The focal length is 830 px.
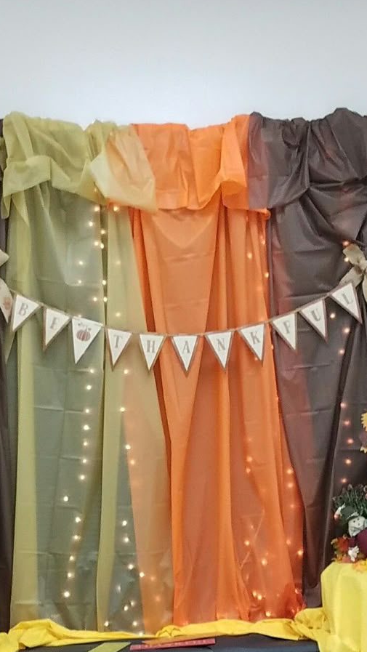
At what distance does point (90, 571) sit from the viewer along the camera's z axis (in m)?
2.83

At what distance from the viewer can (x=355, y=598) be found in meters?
2.51

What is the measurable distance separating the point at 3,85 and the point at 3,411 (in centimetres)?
123

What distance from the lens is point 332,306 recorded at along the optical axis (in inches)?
120

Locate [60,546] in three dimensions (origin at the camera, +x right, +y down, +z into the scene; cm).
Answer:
(-42, 76, 283)

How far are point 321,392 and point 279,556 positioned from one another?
603 millimetres

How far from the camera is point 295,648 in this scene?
2490 mm

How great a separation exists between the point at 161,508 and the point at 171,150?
130cm

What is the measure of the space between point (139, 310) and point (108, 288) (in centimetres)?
14

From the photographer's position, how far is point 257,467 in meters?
2.92

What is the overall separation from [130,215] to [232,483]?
1.04 meters

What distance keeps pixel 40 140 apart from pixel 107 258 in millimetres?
479

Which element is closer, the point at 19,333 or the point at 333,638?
the point at 333,638

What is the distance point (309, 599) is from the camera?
9.36ft

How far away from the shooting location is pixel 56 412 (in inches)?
114

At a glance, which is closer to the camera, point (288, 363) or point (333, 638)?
point (333, 638)

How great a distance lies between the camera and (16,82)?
10.3 ft

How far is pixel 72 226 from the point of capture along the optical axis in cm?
301

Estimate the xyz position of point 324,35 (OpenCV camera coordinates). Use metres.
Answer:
(0.55, -1.14, 3.31)

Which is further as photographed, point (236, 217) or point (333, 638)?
point (236, 217)

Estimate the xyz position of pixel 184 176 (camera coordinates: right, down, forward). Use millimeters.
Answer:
(5, -542, 3049)
